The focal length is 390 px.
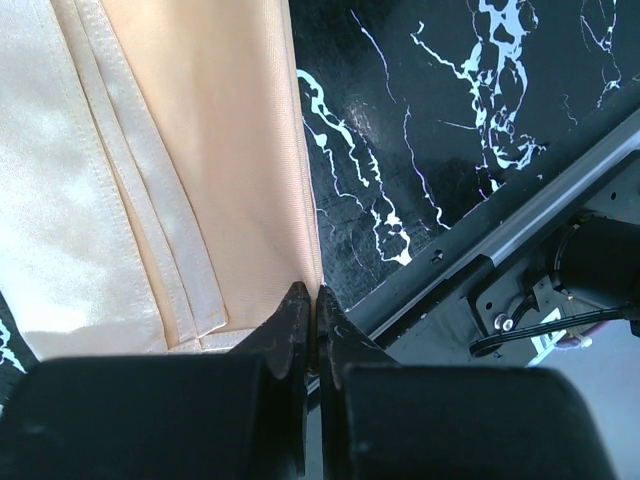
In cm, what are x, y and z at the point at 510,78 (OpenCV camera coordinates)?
(12.4, -10.8, 25.3)

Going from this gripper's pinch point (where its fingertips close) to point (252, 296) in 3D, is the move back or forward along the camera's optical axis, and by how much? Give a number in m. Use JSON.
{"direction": "forward", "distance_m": 0.035}

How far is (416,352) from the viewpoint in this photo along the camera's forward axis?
11.19 inches

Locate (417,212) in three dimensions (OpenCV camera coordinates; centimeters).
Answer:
(6.2, -2.0, 25.3)

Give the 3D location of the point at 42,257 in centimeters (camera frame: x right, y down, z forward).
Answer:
(-12.4, 0.6, 17.2)

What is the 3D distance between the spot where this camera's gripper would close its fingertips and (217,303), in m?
0.07

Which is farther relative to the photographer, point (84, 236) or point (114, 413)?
point (84, 236)

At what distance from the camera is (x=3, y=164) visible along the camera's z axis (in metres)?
0.16

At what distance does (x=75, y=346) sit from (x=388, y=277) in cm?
18.0

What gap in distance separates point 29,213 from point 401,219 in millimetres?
196

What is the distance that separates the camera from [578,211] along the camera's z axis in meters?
0.30

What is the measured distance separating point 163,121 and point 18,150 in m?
0.06

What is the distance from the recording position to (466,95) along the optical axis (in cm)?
24.3

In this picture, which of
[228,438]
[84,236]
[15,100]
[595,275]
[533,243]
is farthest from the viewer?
[533,243]

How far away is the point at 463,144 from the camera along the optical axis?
0.25 m

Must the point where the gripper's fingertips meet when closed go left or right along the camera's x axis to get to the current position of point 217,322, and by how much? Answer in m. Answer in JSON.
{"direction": "left", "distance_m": 0.050}

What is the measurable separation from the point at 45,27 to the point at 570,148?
336 mm

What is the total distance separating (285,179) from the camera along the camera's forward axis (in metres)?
0.16

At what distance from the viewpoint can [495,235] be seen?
0.30 m

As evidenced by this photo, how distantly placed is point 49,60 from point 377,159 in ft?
0.54

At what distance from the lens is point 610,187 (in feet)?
1.00

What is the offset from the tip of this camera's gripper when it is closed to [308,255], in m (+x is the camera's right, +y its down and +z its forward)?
(-0.003, -0.015, 0.004)

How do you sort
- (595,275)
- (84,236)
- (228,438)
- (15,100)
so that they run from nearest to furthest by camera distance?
(228,438)
(15,100)
(84,236)
(595,275)

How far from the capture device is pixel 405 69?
223 millimetres

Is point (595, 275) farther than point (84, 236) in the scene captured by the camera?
Yes

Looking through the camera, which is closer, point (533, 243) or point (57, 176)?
point (57, 176)

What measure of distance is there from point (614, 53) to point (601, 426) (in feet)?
1.24
